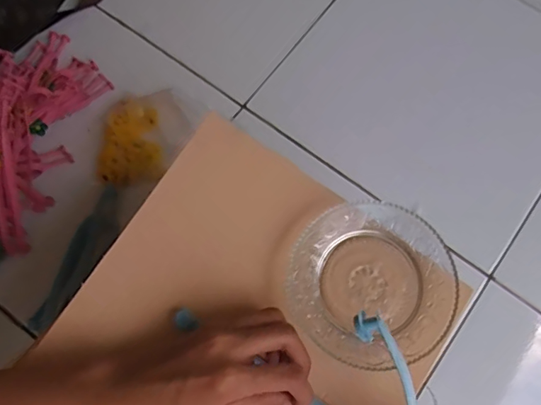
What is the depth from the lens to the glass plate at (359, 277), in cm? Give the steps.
Edge pixels: (285, 285), (458, 285)
Physical size across the line of sight ≈ 12.3 cm
Size in the image = 458 − 285 = 173 px
Focal length ≈ 460 px
Depth = focal length × physical size ÷ size in the image = 460 × 12.3 ÷ 173 = 32.7 cm
